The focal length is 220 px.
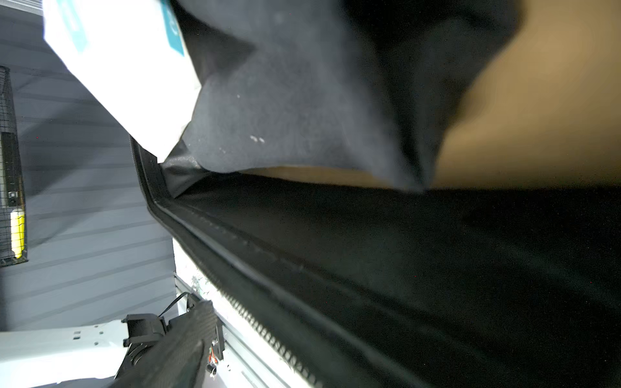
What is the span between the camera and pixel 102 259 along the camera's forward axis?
60.2 cm

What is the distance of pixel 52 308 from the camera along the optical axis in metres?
0.537

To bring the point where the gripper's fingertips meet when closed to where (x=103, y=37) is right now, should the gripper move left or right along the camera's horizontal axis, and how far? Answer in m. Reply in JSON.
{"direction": "left", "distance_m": 0.085}

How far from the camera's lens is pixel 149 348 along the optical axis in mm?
373

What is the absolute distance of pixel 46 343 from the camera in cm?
30.5

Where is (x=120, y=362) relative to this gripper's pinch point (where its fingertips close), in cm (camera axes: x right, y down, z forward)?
(-28.7, 21.2, 25.6)

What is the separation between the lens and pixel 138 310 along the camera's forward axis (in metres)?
0.646

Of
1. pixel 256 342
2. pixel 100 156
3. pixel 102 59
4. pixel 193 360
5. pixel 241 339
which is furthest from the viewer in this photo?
pixel 100 156

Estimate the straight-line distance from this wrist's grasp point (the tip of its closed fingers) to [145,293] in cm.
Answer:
77.3

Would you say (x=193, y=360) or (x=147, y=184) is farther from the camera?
(x=147, y=184)

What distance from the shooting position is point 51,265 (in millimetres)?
540

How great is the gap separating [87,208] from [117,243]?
0.116 metres

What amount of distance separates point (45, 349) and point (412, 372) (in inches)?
19.13

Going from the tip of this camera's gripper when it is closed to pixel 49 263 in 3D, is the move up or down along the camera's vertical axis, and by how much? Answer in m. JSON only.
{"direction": "down", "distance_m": 0.122}

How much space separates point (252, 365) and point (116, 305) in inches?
21.33

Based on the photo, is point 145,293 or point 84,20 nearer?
point 84,20

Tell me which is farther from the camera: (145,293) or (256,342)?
(145,293)

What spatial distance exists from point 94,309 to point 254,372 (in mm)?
560

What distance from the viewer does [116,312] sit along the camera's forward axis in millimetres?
614

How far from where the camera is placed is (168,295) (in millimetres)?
699

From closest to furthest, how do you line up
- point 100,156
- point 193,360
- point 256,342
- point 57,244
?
point 193,360, point 256,342, point 57,244, point 100,156

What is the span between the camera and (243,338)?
332mm

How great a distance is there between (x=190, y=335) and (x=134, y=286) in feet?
2.492

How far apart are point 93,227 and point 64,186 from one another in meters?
0.118

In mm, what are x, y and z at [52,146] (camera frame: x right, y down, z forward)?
(-633, -102, 557)

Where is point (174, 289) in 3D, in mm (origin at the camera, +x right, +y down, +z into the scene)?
(-407, 308, 712)

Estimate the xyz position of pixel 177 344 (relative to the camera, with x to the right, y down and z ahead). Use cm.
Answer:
(-3.8, 4.6, 6.8)
